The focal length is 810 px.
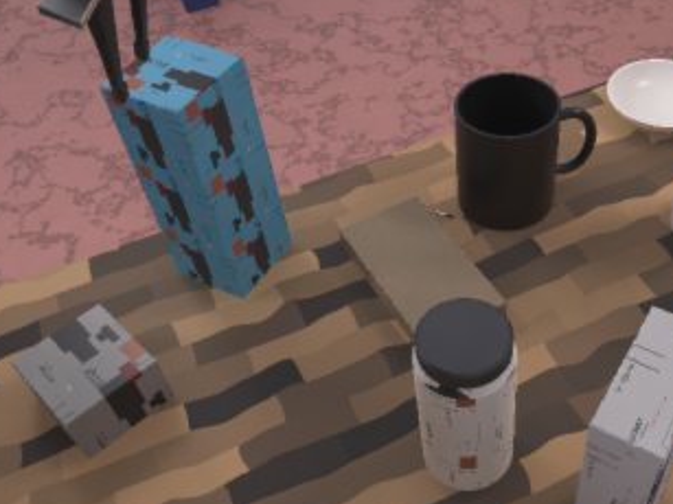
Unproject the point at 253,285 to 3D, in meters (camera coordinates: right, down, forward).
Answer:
(-0.068, 0.029, 0.698)

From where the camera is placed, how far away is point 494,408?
0.47 metres

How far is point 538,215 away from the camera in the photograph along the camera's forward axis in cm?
69.9

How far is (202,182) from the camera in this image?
0.60 metres

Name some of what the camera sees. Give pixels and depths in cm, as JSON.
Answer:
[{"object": "box", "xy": [95, 380], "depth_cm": 59.9}, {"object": "bowl", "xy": [656, 93], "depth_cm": 80.2}]

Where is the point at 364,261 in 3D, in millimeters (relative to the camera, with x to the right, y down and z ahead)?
(25, 8, 676)

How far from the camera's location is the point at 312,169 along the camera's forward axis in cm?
175.6

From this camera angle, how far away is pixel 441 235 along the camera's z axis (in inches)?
26.93

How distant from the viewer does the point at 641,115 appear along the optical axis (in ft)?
2.56

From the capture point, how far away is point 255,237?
2.222 feet

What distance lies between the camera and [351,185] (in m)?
0.77
